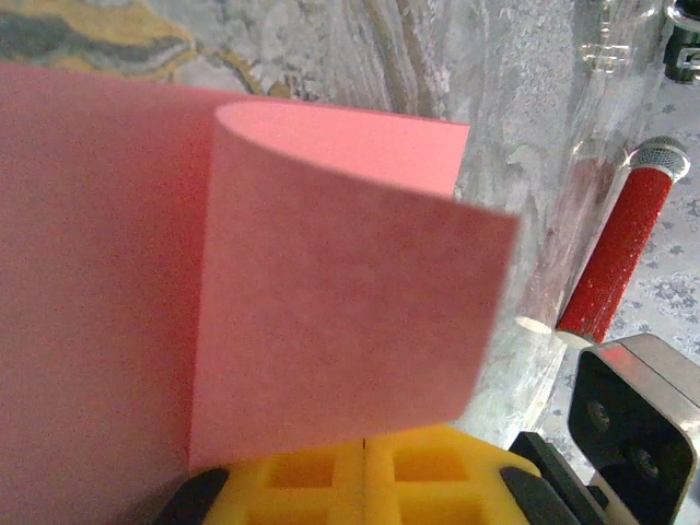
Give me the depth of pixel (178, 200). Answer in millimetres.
47 millimetres
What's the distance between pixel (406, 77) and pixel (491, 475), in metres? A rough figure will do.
0.07 metres
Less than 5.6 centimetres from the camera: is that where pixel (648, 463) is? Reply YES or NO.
NO
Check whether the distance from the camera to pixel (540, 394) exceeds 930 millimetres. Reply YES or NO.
NO
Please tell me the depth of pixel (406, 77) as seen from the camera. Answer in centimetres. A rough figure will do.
8 centimetres
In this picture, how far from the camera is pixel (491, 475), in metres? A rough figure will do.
0.06 metres
